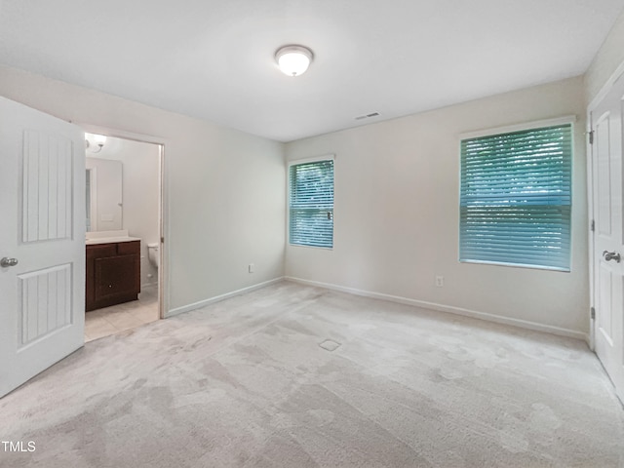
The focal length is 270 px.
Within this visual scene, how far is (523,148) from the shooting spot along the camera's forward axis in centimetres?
285

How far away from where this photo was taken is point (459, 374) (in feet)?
6.78

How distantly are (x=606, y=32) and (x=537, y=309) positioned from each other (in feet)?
7.87

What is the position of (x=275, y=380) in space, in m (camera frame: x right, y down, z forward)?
(-0.27, 1.08, 2.01)

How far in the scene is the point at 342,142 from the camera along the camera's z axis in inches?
166

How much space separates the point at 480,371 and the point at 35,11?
3883 mm

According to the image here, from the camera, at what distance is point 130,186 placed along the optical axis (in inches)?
173

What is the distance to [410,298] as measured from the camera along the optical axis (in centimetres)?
366

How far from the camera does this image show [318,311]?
344 centimetres

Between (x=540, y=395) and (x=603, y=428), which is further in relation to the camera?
(x=540, y=395)

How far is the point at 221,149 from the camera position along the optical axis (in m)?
3.86

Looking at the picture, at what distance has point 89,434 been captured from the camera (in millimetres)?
1505

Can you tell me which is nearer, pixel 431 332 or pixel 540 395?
pixel 540 395

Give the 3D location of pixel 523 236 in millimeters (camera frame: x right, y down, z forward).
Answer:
(2243, 26, 2906)

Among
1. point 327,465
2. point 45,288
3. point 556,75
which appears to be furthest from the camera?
point 556,75

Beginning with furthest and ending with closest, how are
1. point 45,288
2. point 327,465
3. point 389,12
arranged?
point 45,288, point 389,12, point 327,465

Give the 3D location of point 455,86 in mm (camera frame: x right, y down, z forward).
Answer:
(1443, -1482, 2744)

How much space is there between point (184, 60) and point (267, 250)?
297 cm

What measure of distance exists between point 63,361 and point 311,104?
341 cm

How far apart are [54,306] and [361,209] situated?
3512 millimetres

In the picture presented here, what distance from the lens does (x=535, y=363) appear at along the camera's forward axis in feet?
7.30

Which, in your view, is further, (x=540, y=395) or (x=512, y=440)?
(x=540, y=395)

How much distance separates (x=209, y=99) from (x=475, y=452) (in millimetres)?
3619
